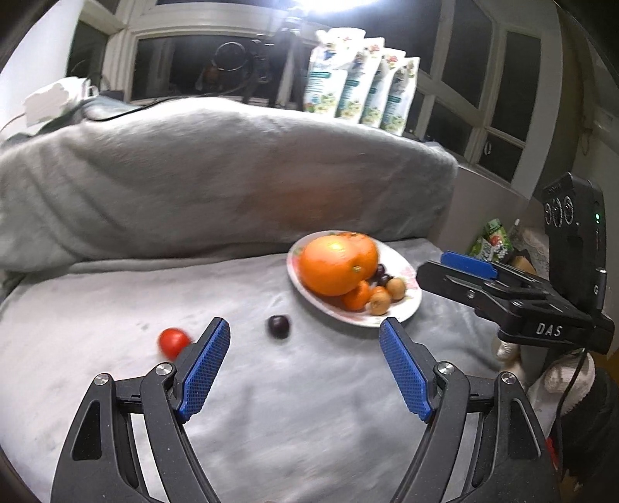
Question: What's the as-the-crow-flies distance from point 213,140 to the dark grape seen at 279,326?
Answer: 20 cm

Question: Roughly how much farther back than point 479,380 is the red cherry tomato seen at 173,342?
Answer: 11 cm

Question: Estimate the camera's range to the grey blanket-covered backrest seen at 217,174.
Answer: 23 cm

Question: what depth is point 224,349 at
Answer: 11 cm

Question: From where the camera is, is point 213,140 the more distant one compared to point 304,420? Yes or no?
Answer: yes

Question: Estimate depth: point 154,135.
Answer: 18 cm

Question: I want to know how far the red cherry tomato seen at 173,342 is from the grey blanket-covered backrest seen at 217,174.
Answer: 17 cm

